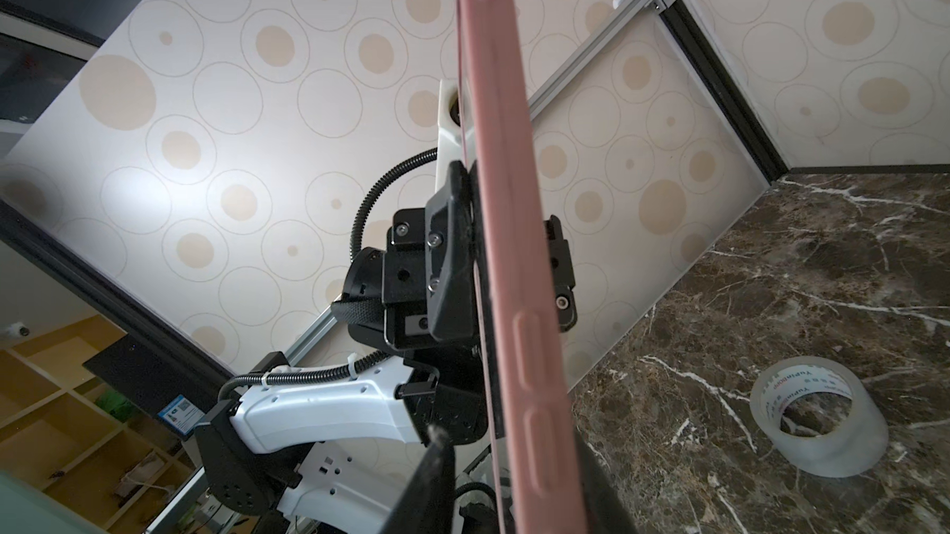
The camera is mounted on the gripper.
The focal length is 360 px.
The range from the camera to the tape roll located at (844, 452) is 12.6 inches.
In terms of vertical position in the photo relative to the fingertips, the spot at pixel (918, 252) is further up.
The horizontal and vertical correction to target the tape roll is 11.9 inches to the right and 8.2 inches down.
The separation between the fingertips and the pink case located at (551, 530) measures 1.7 inches.
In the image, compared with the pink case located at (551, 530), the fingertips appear higher.
